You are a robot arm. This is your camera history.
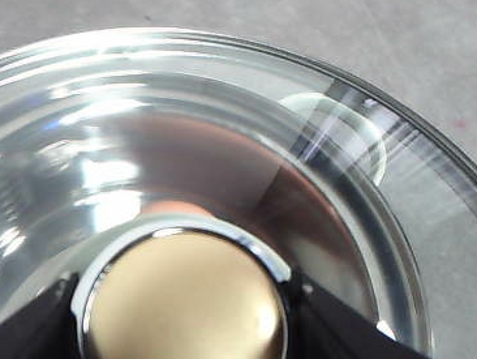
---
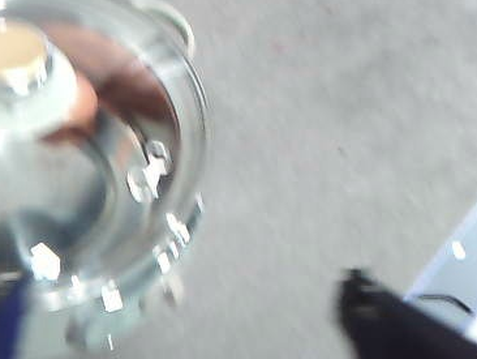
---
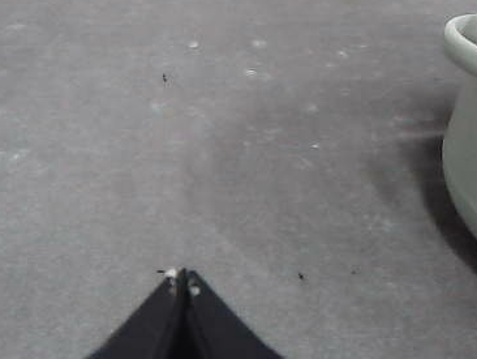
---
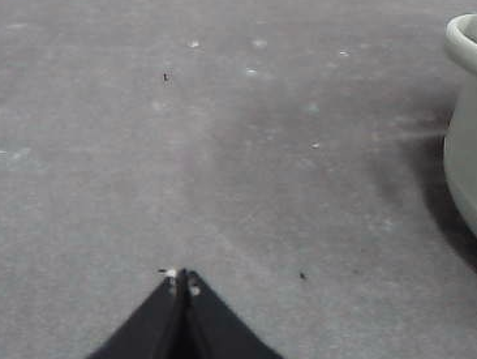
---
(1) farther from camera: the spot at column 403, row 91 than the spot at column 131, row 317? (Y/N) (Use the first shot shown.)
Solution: Y
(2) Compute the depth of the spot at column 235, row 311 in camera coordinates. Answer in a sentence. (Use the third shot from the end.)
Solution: The spot at column 235, row 311 has a depth from the camera of 472mm.
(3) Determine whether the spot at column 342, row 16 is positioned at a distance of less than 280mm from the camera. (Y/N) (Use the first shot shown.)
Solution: N
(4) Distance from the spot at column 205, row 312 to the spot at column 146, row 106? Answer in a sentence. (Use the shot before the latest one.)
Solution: The direct distance between the spot at column 146, row 106 and the spot at column 205, row 312 works out to 369mm.
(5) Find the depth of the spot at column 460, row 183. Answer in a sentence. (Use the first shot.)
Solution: The camera sees the spot at column 460, row 183 at a depth of 188mm.
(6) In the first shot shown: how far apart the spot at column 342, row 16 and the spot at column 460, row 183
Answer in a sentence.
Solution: distance from the spot at column 342, row 16 to the spot at column 460, row 183 is roughly 388mm
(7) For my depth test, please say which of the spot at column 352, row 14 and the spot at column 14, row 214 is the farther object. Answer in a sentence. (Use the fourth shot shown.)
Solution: Between the spot at column 352, row 14 and the spot at column 14, row 214, the object deeper in the scene is the spot at column 352, row 14.
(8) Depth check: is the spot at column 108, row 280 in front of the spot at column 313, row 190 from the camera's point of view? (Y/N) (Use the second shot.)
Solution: Y
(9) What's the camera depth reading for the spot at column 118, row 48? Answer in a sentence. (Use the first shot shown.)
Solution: The spot at column 118, row 48 lies at roughly 184mm from the camera.
